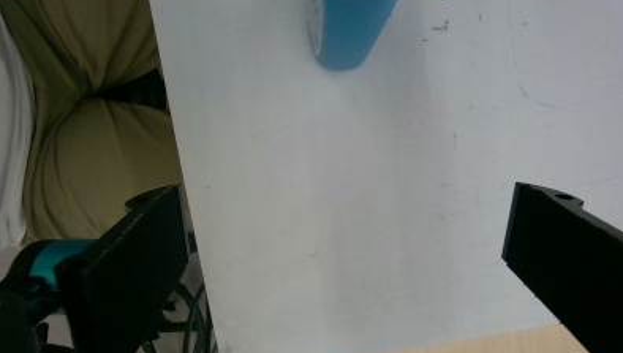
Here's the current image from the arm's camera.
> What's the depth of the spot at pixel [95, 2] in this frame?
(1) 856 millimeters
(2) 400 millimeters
(2)
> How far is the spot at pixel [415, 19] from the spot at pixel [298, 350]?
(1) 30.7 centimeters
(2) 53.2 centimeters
(1)
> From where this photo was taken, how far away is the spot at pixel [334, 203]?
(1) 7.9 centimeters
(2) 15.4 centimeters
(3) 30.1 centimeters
(3)
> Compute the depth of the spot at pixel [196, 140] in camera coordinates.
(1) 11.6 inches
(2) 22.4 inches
(1)
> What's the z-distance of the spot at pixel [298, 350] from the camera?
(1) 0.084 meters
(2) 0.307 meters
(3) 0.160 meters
(2)
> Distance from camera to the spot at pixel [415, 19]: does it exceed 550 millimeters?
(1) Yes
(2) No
(2)
